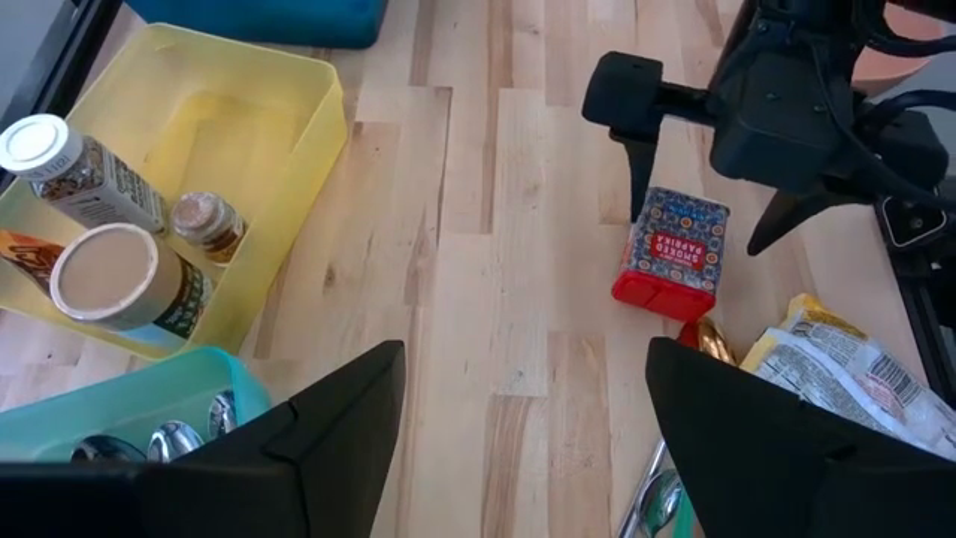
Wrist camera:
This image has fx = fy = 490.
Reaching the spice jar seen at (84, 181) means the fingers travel 28.0 cm left, 0.4 cm up and 22.7 cm forward.
